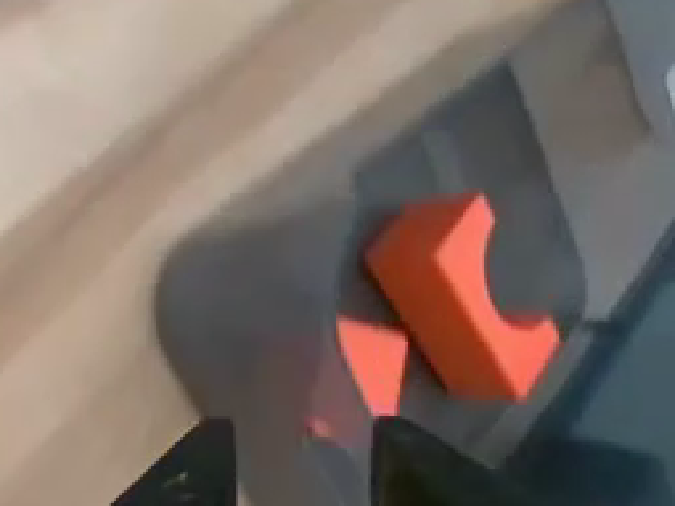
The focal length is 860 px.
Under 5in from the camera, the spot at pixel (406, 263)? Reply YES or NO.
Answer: NO.
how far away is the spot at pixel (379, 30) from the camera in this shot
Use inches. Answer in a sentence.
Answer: By my estimate, the spot at pixel (379, 30) is 11.1in from the camera.
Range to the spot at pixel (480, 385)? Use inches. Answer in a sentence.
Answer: From where the picture was taken, the spot at pixel (480, 385) is about 10.8in away.
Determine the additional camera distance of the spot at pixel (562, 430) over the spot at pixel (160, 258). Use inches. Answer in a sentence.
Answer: The distance from the camera to the spot at pixel (562, 430) exceeds that to the spot at pixel (160, 258) by 4.1in.
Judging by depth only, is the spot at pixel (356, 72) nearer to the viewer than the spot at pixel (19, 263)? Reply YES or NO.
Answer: NO.
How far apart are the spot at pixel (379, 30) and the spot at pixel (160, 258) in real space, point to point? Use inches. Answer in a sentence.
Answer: distance from the spot at pixel (379, 30) to the spot at pixel (160, 258) is roughly 4.4in
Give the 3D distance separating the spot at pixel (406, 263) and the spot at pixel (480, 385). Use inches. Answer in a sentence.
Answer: The estimated distance from the spot at pixel (480, 385) to the spot at pixel (406, 263) is 2.0in.
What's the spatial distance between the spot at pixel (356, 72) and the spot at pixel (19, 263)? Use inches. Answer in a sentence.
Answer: The distance of the spot at pixel (356, 72) from the spot at pixel (19, 263) is about 5.0in.
